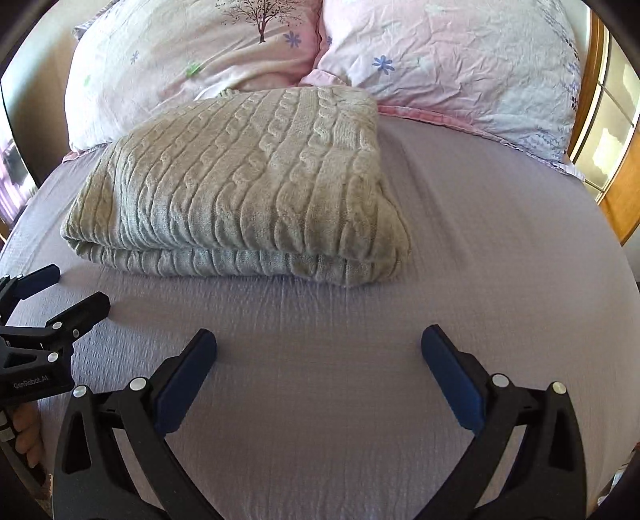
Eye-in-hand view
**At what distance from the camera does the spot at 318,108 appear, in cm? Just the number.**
12.7

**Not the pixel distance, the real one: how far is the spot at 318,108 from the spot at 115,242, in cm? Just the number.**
11.9

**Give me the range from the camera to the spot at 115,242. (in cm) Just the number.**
9.9

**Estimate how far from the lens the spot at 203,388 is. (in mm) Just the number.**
90

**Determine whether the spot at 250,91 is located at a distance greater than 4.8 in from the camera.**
yes

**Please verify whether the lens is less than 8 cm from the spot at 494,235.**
no

